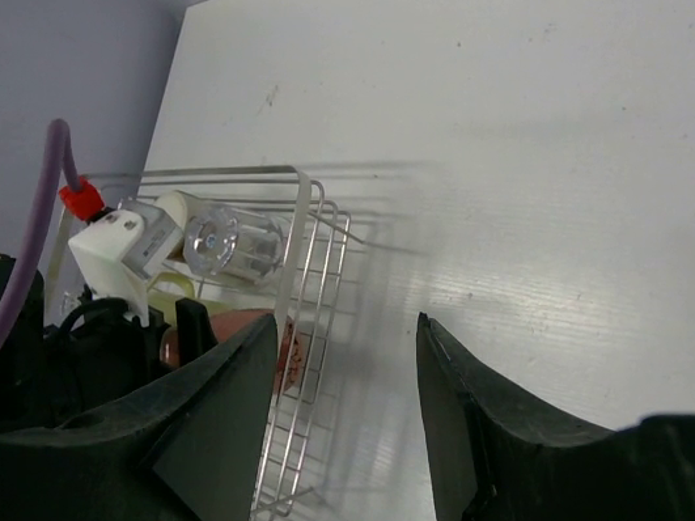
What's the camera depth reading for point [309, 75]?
Seen from the camera, point [309, 75] lies at a depth of 592 mm.
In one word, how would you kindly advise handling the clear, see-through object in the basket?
Gently
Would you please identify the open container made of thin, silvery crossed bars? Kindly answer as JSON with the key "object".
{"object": "wire basket"}
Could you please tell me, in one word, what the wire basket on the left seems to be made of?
Metal
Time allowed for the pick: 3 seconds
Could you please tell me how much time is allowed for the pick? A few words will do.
3 seconds
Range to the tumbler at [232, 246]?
The camera is separated from the tumbler at [232, 246] by 433 mm.
